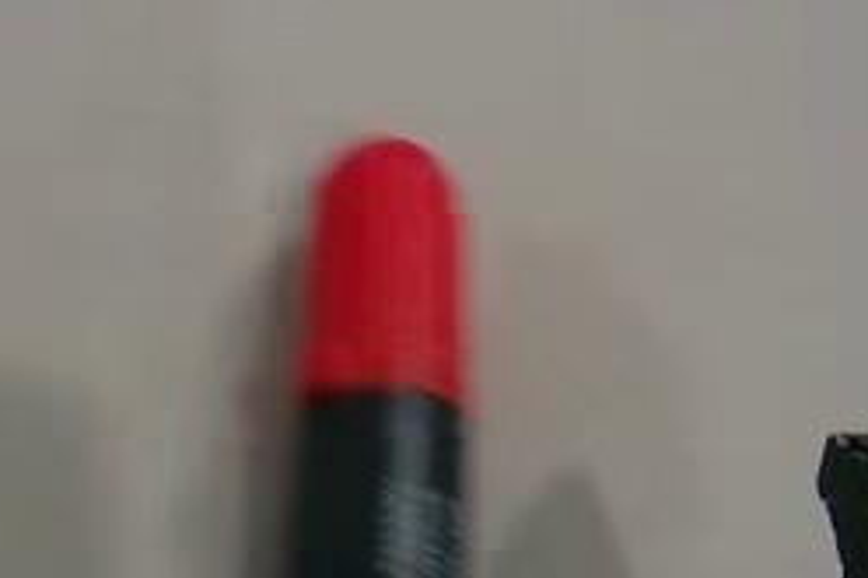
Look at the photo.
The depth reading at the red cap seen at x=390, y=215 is 0.152 m.
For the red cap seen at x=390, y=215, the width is 0.016 m.
